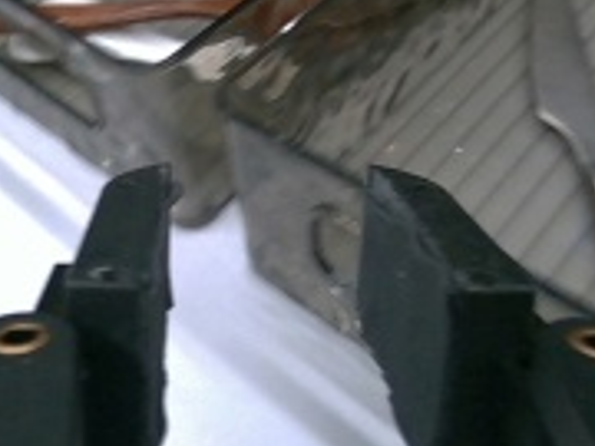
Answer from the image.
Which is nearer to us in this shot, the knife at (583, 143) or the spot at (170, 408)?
The spot at (170, 408) is closer to the camera.
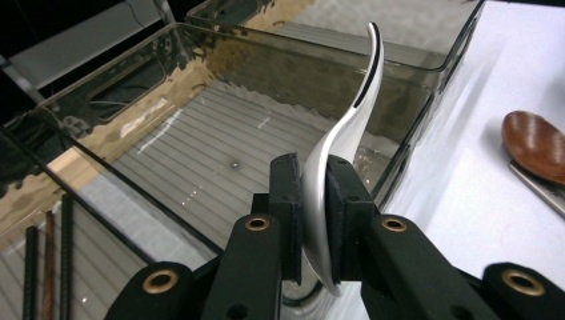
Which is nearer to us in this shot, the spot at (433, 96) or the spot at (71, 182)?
The spot at (433, 96) is closer to the camera.
